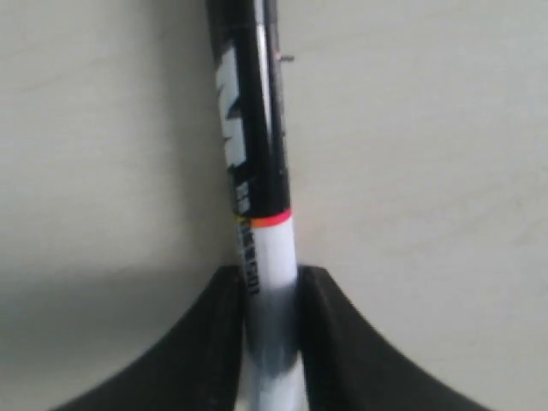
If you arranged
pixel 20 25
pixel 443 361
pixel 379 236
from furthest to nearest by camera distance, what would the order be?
pixel 379 236, pixel 20 25, pixel 443 361

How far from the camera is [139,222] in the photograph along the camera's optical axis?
0.112 meters

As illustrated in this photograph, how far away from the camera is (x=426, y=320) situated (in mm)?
125

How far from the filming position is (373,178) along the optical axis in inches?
4.29

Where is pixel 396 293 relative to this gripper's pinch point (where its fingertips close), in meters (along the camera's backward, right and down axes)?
(-0.002, 0.034, -0.001)

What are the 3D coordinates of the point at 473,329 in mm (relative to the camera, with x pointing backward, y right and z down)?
(-126, 60, 42)

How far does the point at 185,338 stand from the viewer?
84 mm

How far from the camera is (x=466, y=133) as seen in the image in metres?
0.105

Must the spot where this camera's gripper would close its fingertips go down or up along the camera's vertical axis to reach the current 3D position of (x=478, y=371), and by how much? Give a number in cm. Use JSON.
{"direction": "down", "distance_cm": 2.5}

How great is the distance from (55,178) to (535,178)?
0.123 meters

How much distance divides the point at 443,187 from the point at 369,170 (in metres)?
0.020

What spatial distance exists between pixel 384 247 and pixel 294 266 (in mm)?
29

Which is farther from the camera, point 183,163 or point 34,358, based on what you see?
point 34,358

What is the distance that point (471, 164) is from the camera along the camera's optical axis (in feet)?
0.354

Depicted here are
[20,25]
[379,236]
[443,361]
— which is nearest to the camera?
[443,361]

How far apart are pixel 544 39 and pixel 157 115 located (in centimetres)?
9.2

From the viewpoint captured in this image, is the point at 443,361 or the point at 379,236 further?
the point at 379,236

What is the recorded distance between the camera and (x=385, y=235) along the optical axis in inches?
4.52

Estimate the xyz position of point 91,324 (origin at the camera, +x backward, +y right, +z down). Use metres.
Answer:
(-0.124, -0.053, 0.040)

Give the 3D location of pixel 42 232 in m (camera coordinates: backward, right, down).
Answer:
(-0.113, -0.061, 0.012)

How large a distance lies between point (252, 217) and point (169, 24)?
4.7 centimetres

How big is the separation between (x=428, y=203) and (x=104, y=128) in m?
0.084

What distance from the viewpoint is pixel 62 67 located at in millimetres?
98

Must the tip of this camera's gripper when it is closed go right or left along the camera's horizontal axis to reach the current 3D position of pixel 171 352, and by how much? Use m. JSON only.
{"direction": "left", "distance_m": 0.021}

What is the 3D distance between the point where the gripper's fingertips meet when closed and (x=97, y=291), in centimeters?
5.1

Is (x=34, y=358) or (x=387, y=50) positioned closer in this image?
(x=387, y=50)

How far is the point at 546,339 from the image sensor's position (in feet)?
0.420
